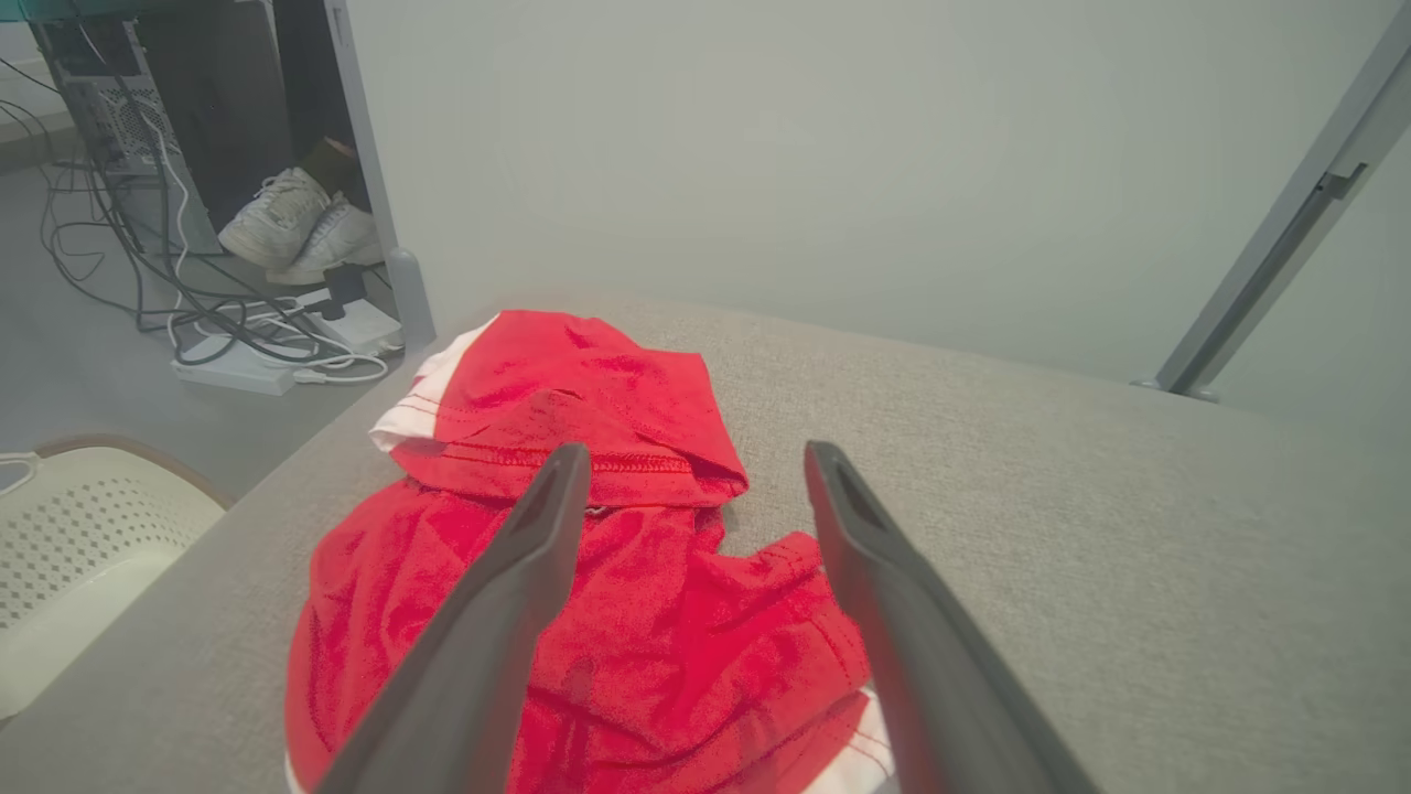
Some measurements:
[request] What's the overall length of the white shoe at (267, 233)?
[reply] 199 mm
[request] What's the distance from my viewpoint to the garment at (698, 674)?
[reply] 163 mm
